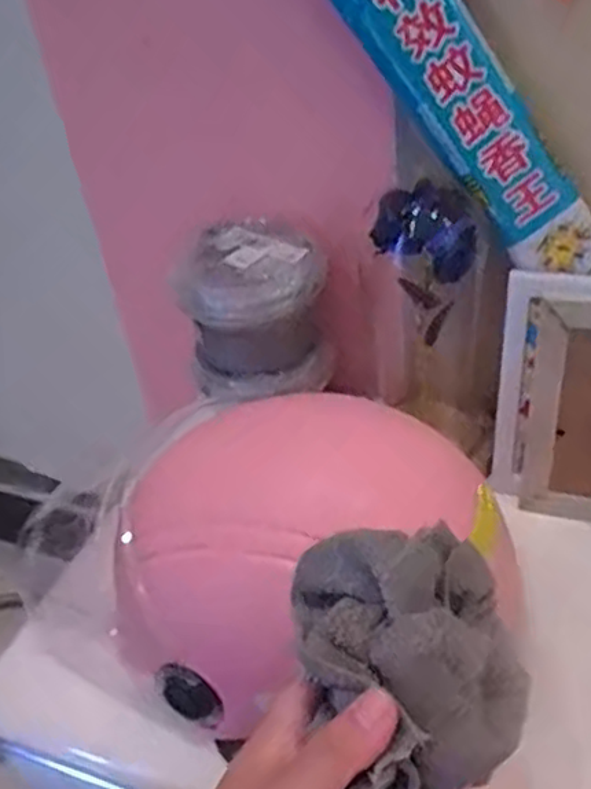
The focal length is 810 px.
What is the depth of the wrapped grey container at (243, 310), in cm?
60.5
